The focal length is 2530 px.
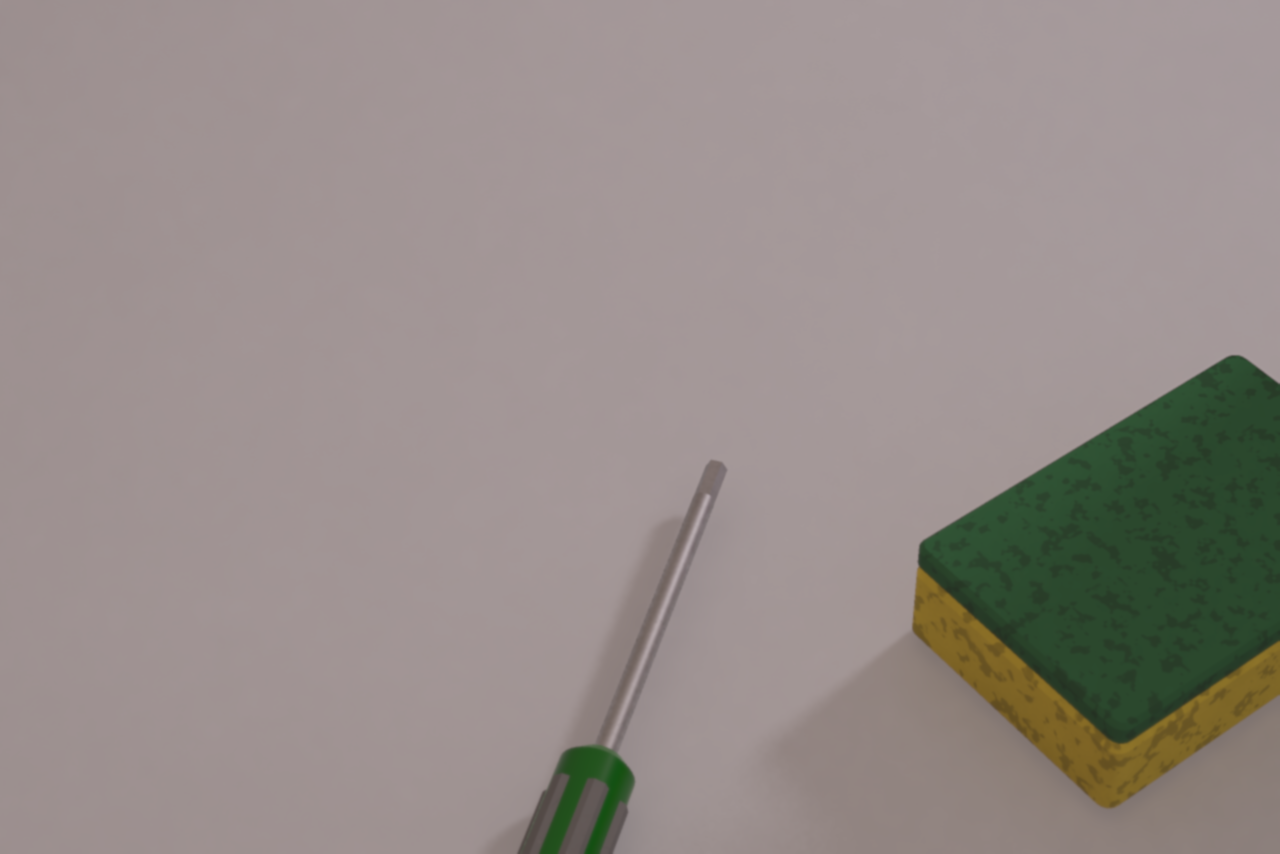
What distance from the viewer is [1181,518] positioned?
0.49m

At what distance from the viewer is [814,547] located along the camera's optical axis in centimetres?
52.1

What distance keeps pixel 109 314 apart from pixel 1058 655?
0.23m

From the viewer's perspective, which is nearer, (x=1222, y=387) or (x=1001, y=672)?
(x=1001, y=672)

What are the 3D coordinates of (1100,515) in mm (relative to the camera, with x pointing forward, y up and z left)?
(489, -17, -89)

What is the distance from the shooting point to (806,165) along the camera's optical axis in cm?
60.6

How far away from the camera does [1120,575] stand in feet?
1.57

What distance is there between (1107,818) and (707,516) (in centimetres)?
10.1

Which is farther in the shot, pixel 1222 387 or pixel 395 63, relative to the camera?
pixel 395 63

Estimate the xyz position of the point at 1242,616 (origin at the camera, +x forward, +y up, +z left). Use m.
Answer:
(0.471, -0.035, -0.112)

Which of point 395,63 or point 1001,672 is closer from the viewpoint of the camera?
point 1001,672

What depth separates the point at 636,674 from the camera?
19.11 inches

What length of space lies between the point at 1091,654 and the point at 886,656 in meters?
0.05

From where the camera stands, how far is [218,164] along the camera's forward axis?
0.61 meters

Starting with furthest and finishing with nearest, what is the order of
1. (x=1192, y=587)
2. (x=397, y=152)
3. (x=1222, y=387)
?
1. (x=397, y=152)
2. (x=1222, y=387)
3. (x=1192, y=587)

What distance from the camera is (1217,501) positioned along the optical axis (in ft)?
1.61

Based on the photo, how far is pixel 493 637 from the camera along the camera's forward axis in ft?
1.66

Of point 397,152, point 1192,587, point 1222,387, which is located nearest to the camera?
point 1192,587

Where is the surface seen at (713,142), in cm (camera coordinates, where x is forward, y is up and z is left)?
(61.2, 6.9, -1.8)

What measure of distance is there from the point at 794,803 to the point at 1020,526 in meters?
0.07

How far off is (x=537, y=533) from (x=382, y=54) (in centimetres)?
16.9

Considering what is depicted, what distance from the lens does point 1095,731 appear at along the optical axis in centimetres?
46.2

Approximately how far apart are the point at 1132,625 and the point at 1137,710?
20mm
